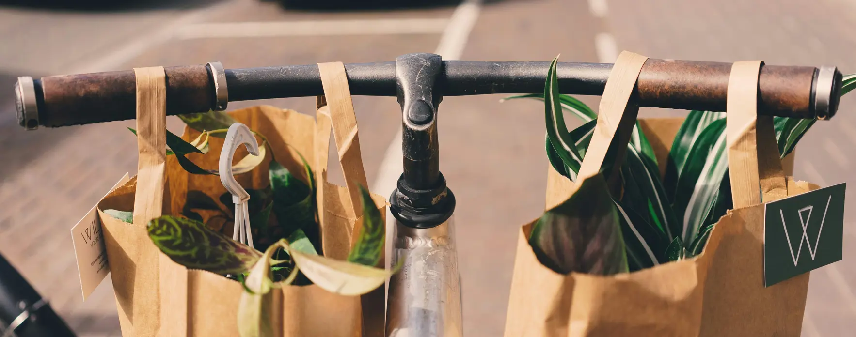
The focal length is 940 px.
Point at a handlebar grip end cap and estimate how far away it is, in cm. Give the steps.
Position in the image: (827, 91)
Edges: (823, 120), (830, 67)
Apparent size = √((830 - 823)² + (120 - 67)²) = 53 px
True size ≈ 3.6 cm
Distance = focal length · true size / apparent size = 940 · 3.6 / 53 = 63.8 cm
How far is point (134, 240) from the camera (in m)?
0.682
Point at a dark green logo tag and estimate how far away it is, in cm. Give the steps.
Position in the image: (803, 233)
Edges: (764, 282), (845, 184)
Apparent size = √((845 - 764)² + (282 - 184)²) = 127 px
True size ≈ 9.2 cm
Distance = focal length · true size / apparent size = 940 · 9.2 / 127 = 68.1 cm
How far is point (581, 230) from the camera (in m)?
0.598
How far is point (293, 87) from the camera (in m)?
0.696
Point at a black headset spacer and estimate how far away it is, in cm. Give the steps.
Position in the image: (422, 205)
Edges: (389, 205), (454, 204)
Apparent size = √((454 - 389)² + (205 - 204)²) = 65 px
True size ≈ 4.7 cm
Distance = focal length · true size / apparent size = 940 · 4.7 / 65 = 68.0 cm
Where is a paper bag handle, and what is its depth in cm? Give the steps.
Position in the image: (150, 144)
Edges: (147, 222), (152, 67)
Apparent size = √((152 - 147)² + (222 - 67)²) = 155 px
True size ≈ 11.1 cm
Distance = focal length · true size / apparent size = 940 · 11.1 / 155 = 67.3 cm
